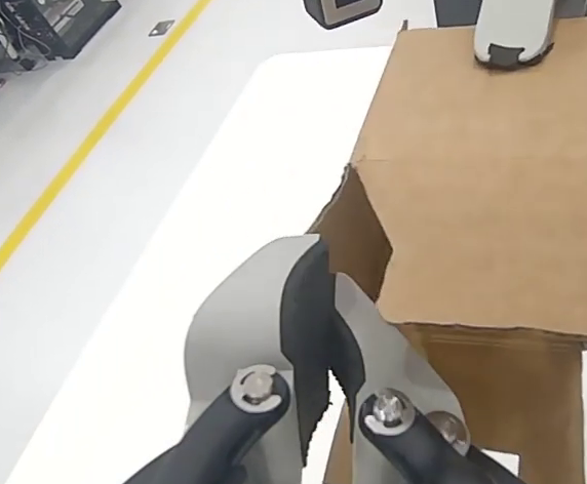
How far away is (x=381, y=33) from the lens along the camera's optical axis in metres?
1.860

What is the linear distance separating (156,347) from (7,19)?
2778 millimetres

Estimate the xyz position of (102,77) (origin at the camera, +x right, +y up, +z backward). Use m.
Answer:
(-0.910, 0.782, -2.449)

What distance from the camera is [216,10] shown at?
95.94 inches

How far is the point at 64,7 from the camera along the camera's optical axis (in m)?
2.650

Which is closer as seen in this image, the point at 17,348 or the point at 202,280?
the point at 202,280

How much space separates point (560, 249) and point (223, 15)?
8.314 ft

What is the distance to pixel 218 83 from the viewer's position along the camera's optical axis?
203.8cm

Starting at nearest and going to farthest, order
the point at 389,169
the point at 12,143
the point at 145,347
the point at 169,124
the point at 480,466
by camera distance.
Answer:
the point at 480,466 → the point at 389,169 → the point at 145,347 → the point at 169,124 → the point at 12,143

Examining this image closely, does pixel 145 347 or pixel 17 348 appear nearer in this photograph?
pixel 145 347

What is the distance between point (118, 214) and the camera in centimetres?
176.4

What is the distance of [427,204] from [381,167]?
2.0 cm

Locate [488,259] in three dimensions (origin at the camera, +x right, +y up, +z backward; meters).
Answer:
(0.040, -0.004, -0.099)

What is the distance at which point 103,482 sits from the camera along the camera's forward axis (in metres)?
0.426

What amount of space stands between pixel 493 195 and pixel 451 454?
62 mm

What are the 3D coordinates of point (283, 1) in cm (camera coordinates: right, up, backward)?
(-4.1, 106.5, -225.3)

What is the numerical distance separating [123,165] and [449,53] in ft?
6.283

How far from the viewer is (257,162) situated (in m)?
0.599

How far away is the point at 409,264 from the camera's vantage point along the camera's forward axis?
10.5 centimetres

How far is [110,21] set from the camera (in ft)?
9.302

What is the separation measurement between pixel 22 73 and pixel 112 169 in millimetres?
1380

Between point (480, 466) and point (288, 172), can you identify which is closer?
point (480, 466)

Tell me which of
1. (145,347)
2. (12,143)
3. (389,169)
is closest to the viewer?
(389,169)
